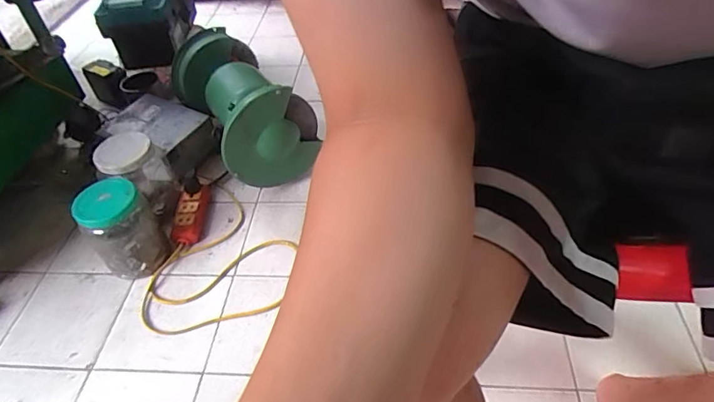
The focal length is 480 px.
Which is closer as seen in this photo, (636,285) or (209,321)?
(636,285)

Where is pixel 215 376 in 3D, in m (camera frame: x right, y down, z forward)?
(-0.234, 0.288, 0.790)

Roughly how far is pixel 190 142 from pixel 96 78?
0.42 meters

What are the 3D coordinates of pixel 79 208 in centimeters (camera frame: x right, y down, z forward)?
(-47.4, 1.2, 81.9)

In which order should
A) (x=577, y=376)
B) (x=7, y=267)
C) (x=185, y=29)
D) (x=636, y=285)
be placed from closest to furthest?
(x=636, y=285) → (x=577, y=376) → (x=7, y=267) → (x=185, y=29)

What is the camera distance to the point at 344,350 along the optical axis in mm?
180

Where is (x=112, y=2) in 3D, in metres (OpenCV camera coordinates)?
(-0.532, -0.431, 1.044)

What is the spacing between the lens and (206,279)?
92.0 centimetres

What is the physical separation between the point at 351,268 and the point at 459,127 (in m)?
0.12

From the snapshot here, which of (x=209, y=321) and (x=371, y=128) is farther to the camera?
(x=209, y=321)

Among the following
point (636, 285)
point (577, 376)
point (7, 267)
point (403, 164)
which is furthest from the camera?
point (7, 267)

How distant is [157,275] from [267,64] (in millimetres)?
854

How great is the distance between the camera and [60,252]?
3.120 ft

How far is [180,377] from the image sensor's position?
786 millimetres

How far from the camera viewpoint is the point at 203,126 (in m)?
1.10

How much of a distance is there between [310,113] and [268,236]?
267mm

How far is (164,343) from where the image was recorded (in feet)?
2.69

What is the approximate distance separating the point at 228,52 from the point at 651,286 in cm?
96.4

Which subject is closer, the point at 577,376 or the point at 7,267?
the point at 577,376

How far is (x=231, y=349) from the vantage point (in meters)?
0.82

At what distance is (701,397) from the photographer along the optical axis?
508 mm

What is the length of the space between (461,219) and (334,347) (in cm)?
10.2

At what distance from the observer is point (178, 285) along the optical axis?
2.983 feet
